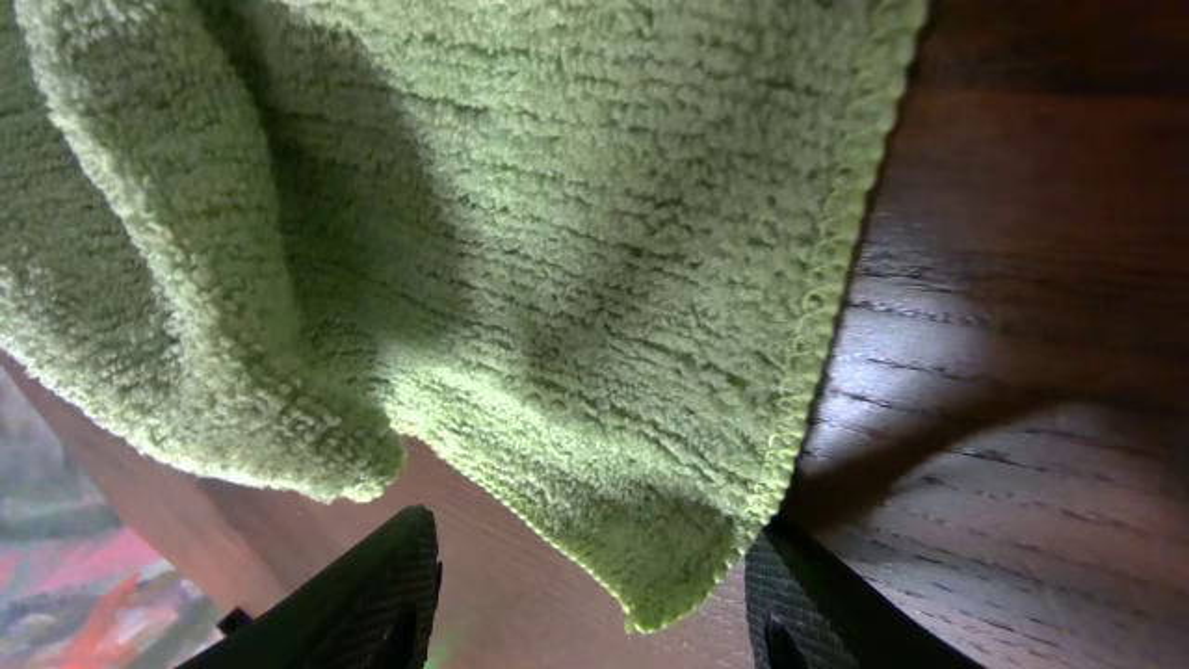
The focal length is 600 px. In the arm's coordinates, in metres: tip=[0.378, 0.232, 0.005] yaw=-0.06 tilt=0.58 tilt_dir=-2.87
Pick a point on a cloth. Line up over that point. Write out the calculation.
Cloth: at (459, 223)
Spot straight below the gripper: (612, 519)
Offset right in the picture ≈ -0.028 m
Offset up in the picture ≈ 0.045 m
Picture right, in the arm's axes = (cos(yaw), sin(yaw)) = (cos(-0.06), sin(-0.06)) = (0.998, -0.060)
Picture up, in the arm's axes = (-sin(yaw), cos(yaw)) = (0.060, 0.998)
Move = offset right × picture right + offset up × picture up = -0.028 × (0.998, -0.060) + 0.045 × (0.060, 0.998) = (-0.025, 0.047) m
Target = tip + move = (0.378, 0.232) + (-0.025, 0.047) = (0.353, 0.279) m
Distance to move = √((-0.025)² + 0.047²) = 0.053 m
Lined up before moving (within 0.02 m)? 0.053 ≥ 0.02, so no
